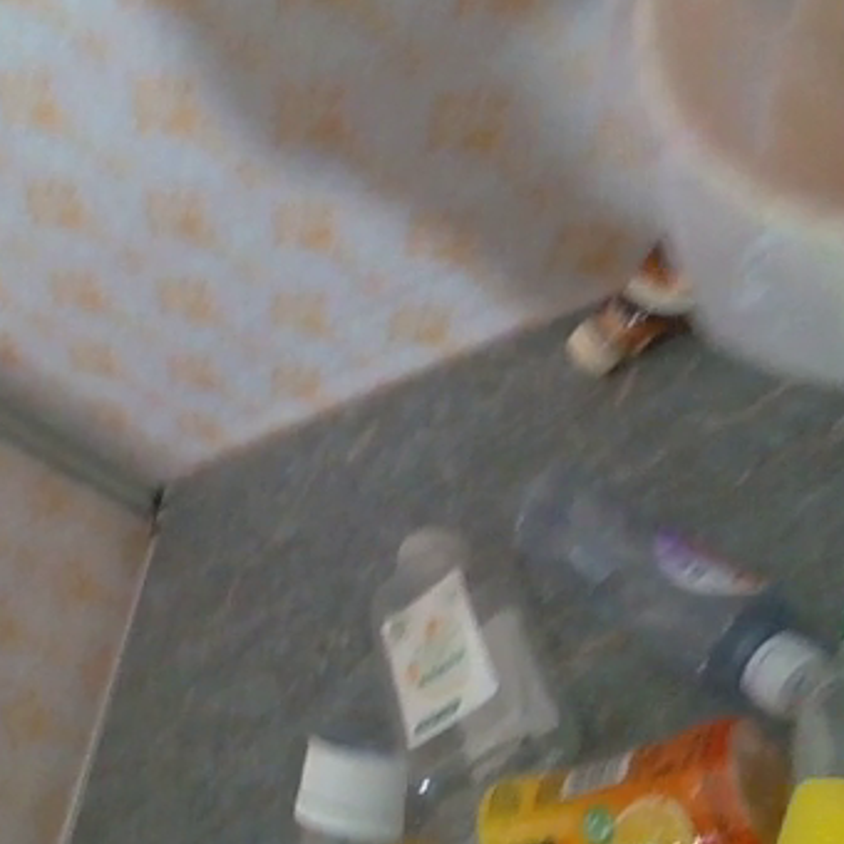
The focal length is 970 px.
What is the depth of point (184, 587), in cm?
87.6
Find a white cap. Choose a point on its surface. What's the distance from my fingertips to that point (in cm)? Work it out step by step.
Where the fingertips would meet: at (294, 823), depth ≈ 9.3 cm
White cap: at (348, 790), depth ≈ 27.5 cm
Forward = object depth - fingertip depth = 27.5 - 9.3 = 18.2 cm
Right of the fingertips ≈ 1.6 cm
Down from the fingertips ≈ 5.9 cm
Total distance = √(forward² + right² + down²) = √(18.2² + 1.6² + 5.9²) = 19.2 cm
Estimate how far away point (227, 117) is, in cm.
60.6
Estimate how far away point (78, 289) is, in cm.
79.0
